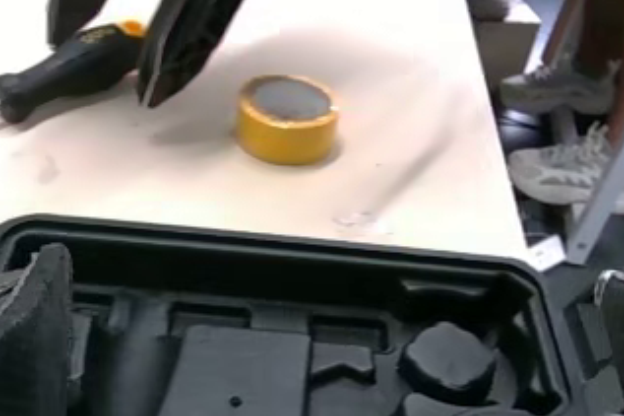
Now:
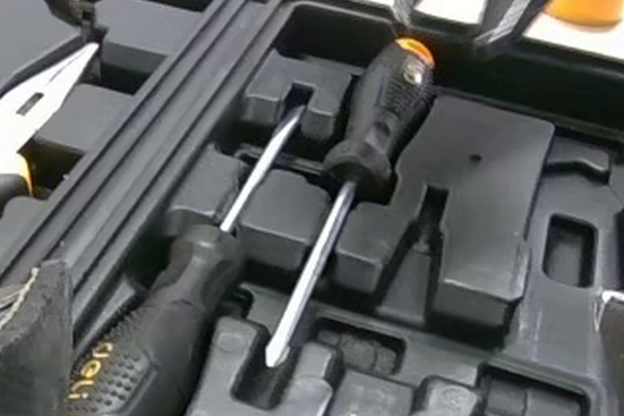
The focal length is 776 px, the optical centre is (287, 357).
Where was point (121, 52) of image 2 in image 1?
out of view
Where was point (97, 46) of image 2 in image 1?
out of view
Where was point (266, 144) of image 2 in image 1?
out of view
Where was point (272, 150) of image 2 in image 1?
out of view
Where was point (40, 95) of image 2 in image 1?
out of view
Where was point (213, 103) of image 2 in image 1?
out of view
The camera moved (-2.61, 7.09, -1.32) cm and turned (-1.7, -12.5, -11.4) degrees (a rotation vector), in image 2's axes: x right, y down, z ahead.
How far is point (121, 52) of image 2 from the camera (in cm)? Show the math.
Same point in image 1: out of view, so can't triangulate
Depth ≈ 26.0 cm
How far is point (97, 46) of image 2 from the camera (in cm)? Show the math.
Same point in image 1: out of view, so can't triangulate
Depth ≈ 26.7 cm
